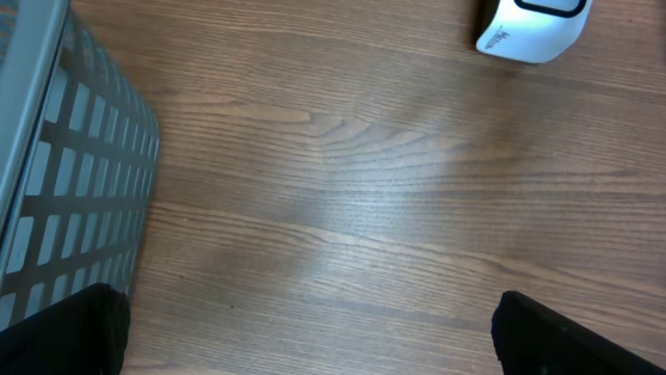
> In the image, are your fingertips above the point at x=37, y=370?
Yes.
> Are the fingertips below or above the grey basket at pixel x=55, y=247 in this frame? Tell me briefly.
The fingertips appear below the grey basket at pixel x=55, y=247 in the frame.
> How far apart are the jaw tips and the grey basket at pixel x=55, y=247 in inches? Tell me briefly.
About 6.8 inches.
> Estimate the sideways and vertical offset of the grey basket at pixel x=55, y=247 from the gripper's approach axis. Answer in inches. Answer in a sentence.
Move the gripper 5.3 inches left and 2.2 inches down.
